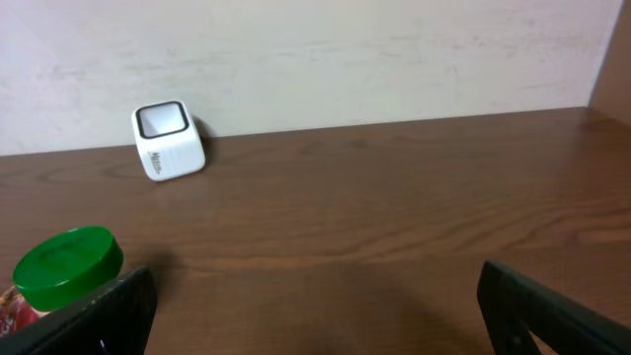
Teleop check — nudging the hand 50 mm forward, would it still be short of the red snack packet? yes
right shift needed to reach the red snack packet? no
